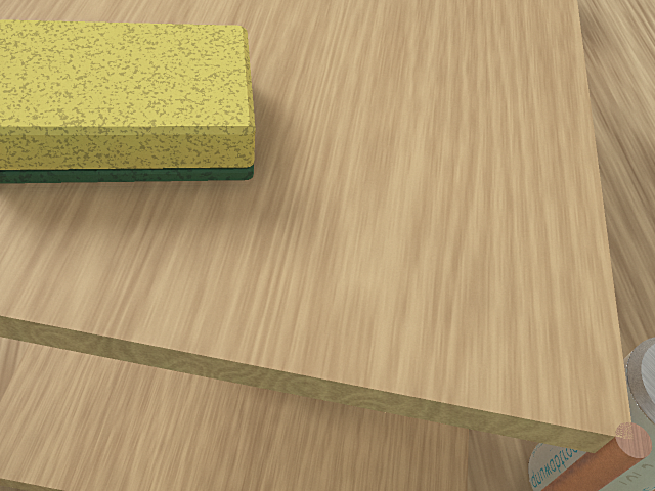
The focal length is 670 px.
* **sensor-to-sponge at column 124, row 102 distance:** 22.7 centimeters
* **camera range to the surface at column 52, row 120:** 21.8 centimeters
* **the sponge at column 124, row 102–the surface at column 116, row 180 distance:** 2.8 centimeters
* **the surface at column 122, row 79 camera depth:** 23.4 centimeters
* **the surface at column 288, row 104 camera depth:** 27.4 centimeters
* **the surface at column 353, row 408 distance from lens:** 39.6 centimeters
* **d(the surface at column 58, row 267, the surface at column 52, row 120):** 4.8 centimeters
